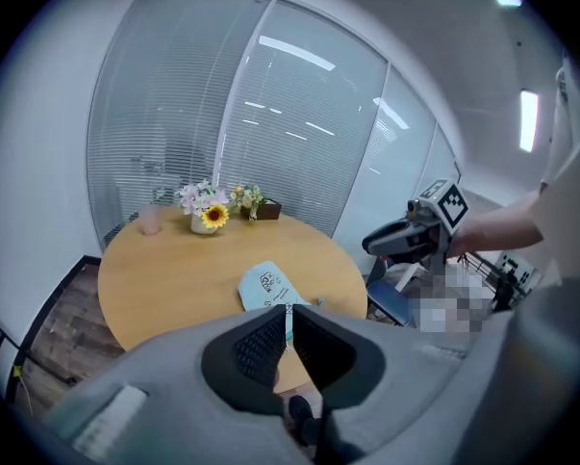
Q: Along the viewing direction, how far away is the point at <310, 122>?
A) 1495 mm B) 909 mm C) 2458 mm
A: B)
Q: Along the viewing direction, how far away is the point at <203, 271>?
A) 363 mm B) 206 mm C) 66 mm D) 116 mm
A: A)
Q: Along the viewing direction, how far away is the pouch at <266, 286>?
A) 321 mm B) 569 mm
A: A)
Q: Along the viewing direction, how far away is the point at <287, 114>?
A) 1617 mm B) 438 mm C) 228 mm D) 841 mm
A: D)
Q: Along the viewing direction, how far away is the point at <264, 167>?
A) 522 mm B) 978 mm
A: B)
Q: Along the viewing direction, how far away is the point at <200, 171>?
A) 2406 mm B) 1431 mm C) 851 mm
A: C)
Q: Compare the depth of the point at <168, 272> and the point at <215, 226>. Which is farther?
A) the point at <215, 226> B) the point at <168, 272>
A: A)
